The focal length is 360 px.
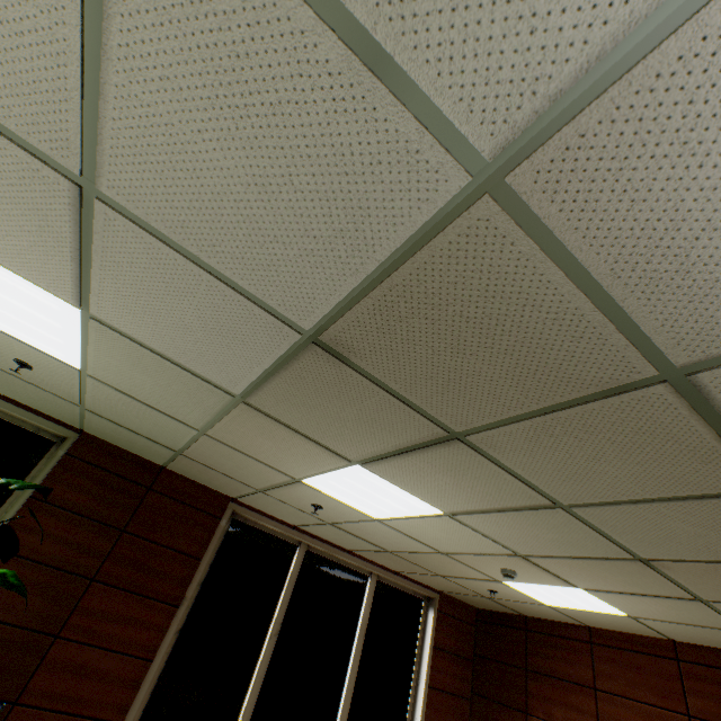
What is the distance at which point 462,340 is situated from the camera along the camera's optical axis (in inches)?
56.4

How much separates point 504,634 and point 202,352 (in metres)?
6.93

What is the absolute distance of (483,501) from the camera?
104 inches

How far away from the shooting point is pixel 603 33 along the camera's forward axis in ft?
2.27

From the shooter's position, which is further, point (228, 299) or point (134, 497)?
point (134, 497)

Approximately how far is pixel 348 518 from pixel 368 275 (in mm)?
3508

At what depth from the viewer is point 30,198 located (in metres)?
1.47

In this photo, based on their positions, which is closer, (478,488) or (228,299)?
(228,299)

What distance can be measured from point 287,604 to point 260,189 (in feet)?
18.0

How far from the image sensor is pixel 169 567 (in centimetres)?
427

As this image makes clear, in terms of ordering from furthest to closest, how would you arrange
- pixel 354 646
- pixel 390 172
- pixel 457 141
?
pixel 354 646 > pixel 390 172 > pixel 457 141

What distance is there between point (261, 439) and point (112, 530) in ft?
8.81

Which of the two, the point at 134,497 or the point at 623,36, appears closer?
the point at 623,36

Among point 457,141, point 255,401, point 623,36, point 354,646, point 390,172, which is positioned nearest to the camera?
point 623,36

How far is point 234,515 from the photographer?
503 cm

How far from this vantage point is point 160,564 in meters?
4.23

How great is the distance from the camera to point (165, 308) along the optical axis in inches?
71.6

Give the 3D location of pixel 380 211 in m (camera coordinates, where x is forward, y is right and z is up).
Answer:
(1.10, 0.06, 0.46)

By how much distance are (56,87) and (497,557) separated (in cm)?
449

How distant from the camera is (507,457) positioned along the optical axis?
81.0 inches

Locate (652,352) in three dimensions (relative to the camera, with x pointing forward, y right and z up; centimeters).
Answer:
(125, 101, 3)

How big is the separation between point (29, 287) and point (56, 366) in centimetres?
111

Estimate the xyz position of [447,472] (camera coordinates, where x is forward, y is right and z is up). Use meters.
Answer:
(2.43, 0.59, -0.75)
